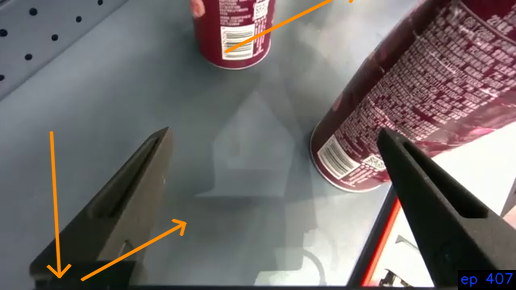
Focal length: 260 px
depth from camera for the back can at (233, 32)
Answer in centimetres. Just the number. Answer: 20
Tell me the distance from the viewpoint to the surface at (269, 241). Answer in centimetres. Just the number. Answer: 18
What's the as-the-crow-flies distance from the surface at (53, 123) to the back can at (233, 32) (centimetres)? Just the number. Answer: 16
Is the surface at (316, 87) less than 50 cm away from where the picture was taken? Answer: Yes.
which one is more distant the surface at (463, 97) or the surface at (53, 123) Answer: surface at (53, 123)
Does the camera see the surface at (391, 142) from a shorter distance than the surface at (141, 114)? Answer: Yes.
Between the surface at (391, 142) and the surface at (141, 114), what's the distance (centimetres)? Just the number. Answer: 18
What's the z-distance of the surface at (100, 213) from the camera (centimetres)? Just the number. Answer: 8
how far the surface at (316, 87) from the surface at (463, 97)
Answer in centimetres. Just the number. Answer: 15
